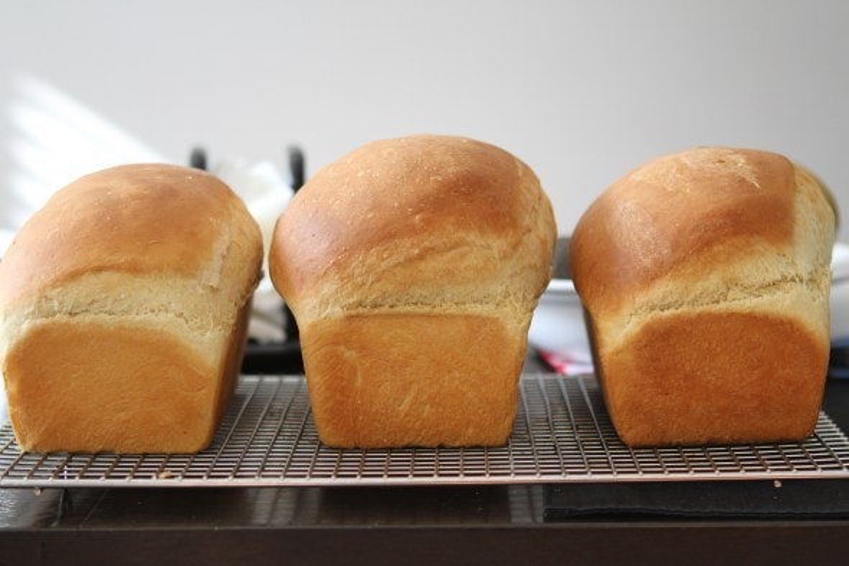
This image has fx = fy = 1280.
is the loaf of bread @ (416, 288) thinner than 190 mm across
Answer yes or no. Yes.
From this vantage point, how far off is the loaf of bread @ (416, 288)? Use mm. Roughly 572 mm.
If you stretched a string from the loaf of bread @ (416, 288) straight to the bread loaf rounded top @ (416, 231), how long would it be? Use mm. Roughly 26 mm.
